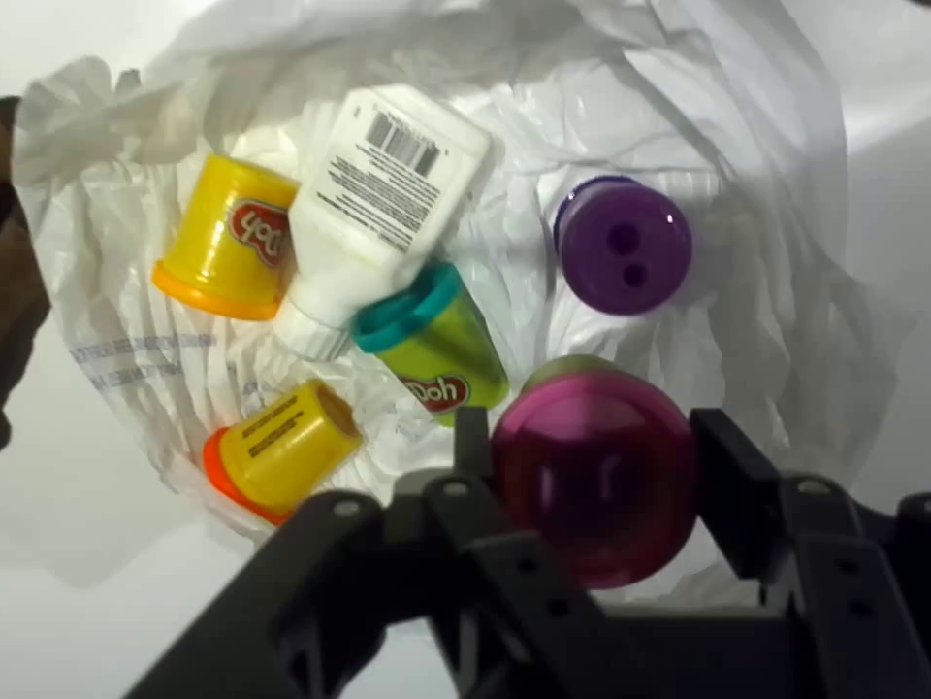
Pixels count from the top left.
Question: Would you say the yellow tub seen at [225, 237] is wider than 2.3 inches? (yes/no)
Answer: No

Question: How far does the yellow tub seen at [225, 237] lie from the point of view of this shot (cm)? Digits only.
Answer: 27.5

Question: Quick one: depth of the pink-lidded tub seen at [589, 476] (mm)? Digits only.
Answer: 165

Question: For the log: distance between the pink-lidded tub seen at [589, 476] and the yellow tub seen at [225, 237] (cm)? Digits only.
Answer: 17.9

